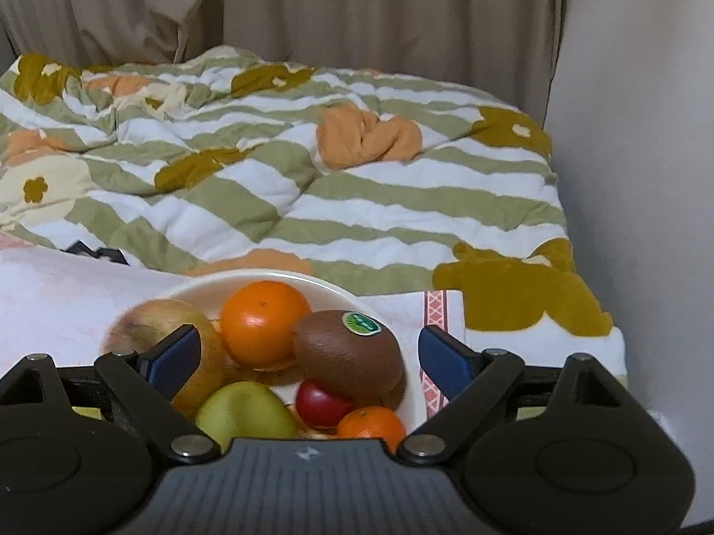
[request] From this vantage point, how far off is the reddish apple seen at (x=320, y=410)?
[reply] 20.4 centimeters
[request] So how far away from us is the small green fruit seen at (x=243, y=410) in this picture?
[reply] 17.5 centimeters
[request] How wide do my fingers need to spread to hold the brown kiwi seen at (x=347, y=350)?
[reply] 5.4 centimeters
